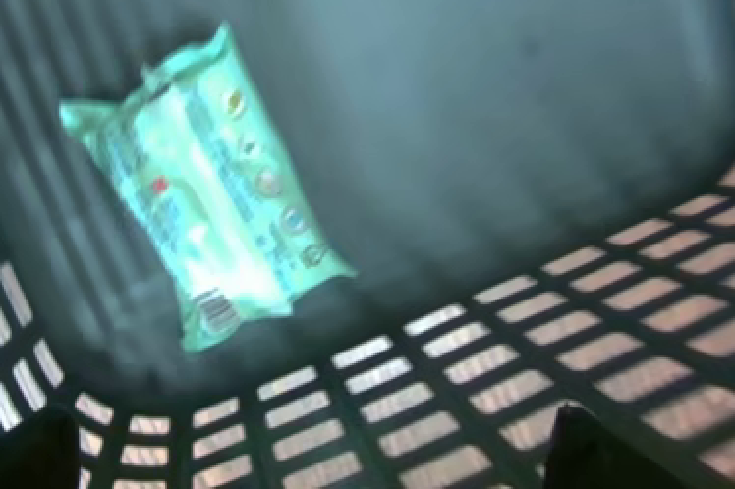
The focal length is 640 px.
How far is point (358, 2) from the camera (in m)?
0.303
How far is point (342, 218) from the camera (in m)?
0.309
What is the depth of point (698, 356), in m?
0.216
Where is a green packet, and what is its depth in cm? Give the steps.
Position in the image: (187, 148)
Edge pixels: (143, 72), (269, 317)
Span in pixels = √((269 − 143)² + (317 − 72)²) = 276 px
True span ≈ 12.5 cm
Depth = focal length × true span ÷ span in pixels = 640 × 12.5 ÷ 276 = 29.0 cm
